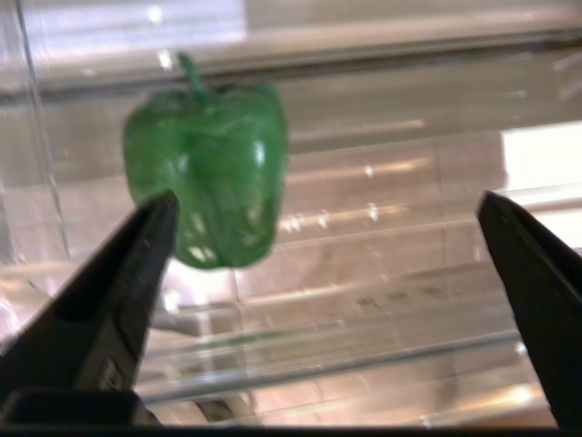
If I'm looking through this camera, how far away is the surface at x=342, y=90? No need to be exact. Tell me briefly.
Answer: 31 cm or so.
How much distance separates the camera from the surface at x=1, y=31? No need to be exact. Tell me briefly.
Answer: The camera is 25 cm from the surface at x=1, y=31.
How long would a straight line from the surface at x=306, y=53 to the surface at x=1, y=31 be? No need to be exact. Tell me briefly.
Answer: Around 20 cm.
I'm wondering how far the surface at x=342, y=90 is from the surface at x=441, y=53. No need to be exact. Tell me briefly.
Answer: Roughly 8 cm.
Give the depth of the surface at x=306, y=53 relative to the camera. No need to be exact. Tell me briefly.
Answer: Somewhere near 29 cm.
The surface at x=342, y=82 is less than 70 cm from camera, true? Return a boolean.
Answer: True
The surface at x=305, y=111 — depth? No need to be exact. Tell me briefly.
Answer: Roughly 31 cm.
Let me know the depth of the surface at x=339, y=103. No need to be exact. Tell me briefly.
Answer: 31 cm, roughly.
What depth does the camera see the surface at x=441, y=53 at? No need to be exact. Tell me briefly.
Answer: It's about 30 cm away.
